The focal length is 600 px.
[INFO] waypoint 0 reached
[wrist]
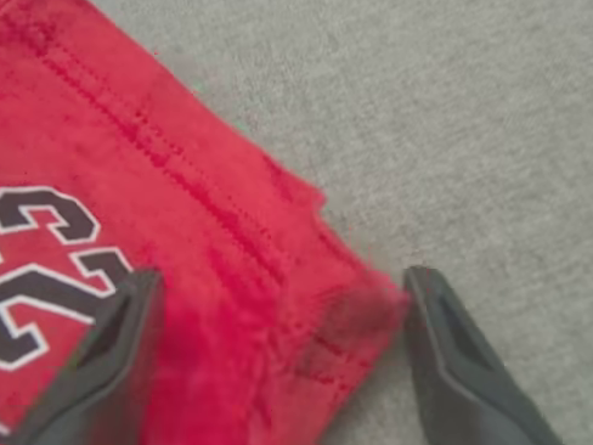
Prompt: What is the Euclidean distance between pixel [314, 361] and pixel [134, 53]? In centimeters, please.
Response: 8.6 centimeters

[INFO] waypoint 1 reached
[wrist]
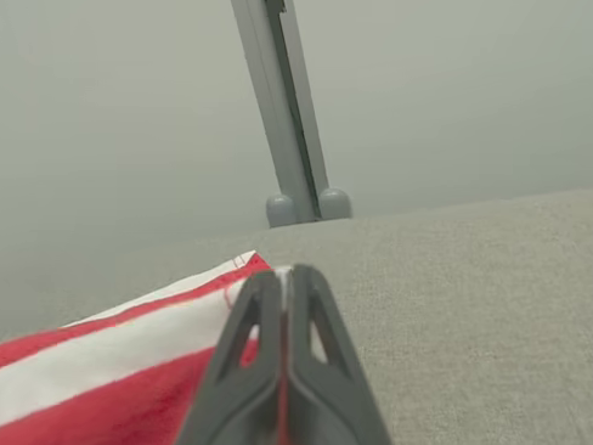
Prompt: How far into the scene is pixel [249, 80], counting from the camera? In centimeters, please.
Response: 73.0 centimeters

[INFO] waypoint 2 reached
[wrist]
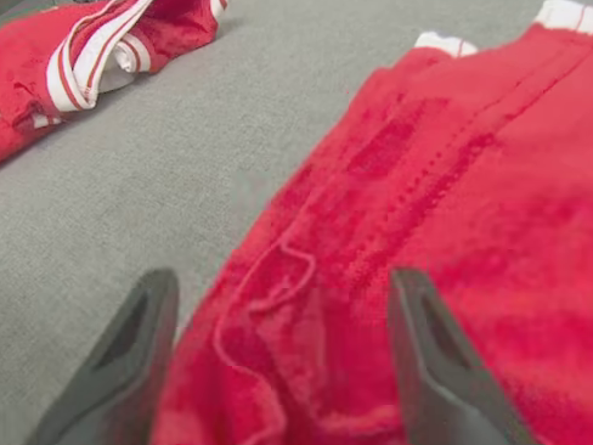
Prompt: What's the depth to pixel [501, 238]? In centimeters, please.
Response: 10.9 centimeters

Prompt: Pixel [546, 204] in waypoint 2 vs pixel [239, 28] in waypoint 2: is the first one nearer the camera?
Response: yes

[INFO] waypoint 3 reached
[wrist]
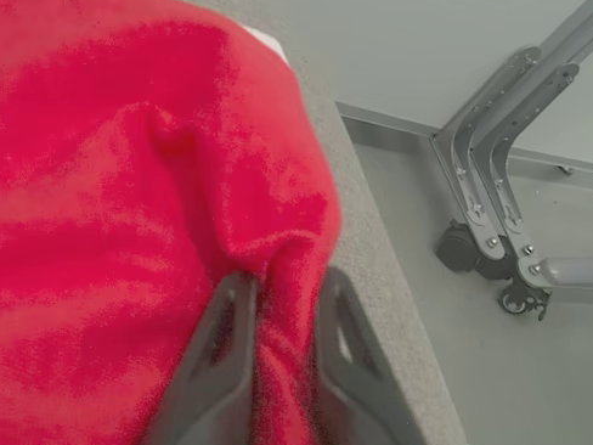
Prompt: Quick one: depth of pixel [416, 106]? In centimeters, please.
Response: 78.2 centimeters

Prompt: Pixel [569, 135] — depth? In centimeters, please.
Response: 83.5 centimeters

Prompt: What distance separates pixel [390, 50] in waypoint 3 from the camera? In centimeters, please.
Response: 70.1 centimeters

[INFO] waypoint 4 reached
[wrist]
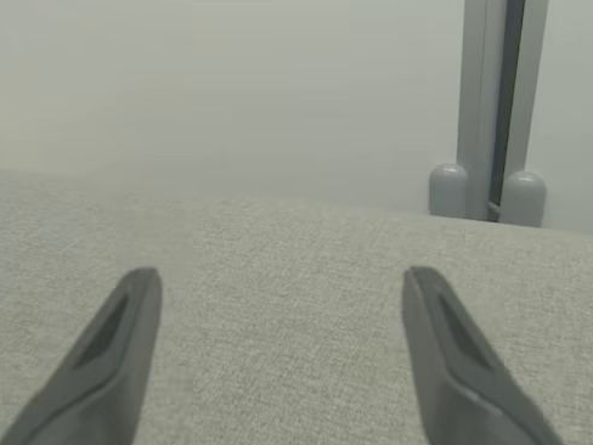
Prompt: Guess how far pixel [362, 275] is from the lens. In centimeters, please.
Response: 27.0 centimeters

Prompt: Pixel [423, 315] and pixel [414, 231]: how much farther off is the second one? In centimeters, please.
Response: 21.2 centimeters

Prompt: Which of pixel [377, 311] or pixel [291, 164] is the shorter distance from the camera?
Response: pixel [377, 311]

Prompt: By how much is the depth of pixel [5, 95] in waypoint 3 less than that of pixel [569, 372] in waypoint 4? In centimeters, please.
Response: 8.1 centimeters

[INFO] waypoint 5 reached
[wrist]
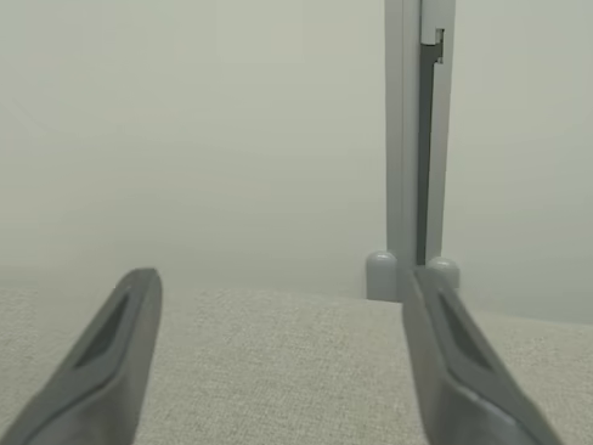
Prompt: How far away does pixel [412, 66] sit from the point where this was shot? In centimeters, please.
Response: 64.5 centimeters

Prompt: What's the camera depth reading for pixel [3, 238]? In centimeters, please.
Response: 93.8 centimeters

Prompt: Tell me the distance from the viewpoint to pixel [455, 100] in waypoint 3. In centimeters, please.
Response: 78.6 centimeters

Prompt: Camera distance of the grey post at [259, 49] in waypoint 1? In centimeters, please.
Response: 71.2 centimeters

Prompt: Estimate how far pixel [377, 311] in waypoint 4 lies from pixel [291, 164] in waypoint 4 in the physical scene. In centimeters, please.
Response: 46.7 centimeters

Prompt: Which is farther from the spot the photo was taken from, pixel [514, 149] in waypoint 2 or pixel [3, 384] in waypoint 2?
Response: pixel [3, 384] in waypoint 2

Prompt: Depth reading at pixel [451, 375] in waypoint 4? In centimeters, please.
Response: 8.2 centimeters

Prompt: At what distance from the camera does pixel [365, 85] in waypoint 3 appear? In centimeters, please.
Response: 73.5 centimeters

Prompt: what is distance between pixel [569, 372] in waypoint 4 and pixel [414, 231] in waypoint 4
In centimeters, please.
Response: 11.4 centimeters

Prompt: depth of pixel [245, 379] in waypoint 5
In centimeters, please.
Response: 34.6 centimeters

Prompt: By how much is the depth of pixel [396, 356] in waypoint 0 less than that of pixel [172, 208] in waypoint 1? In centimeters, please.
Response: 73.3 centimeters

